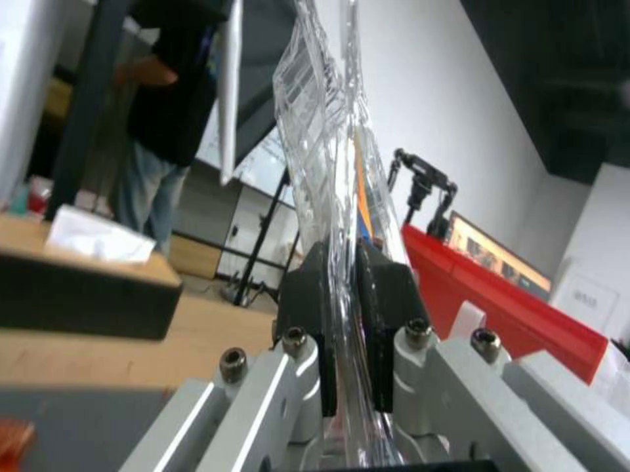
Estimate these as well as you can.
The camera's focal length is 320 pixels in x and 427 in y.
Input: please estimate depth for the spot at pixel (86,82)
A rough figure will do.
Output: I'd say 22 in.
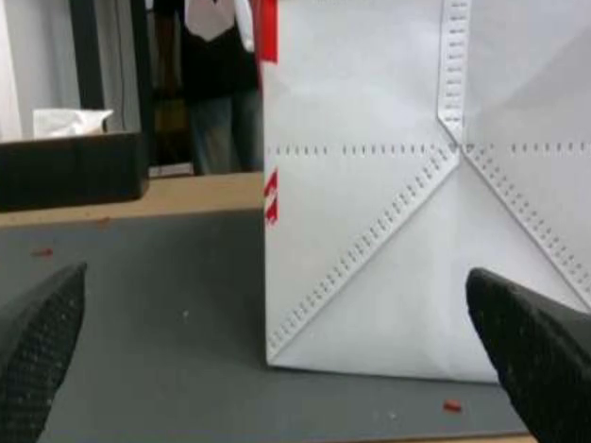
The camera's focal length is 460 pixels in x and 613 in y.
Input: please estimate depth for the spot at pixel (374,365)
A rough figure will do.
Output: I'd say 11 in.
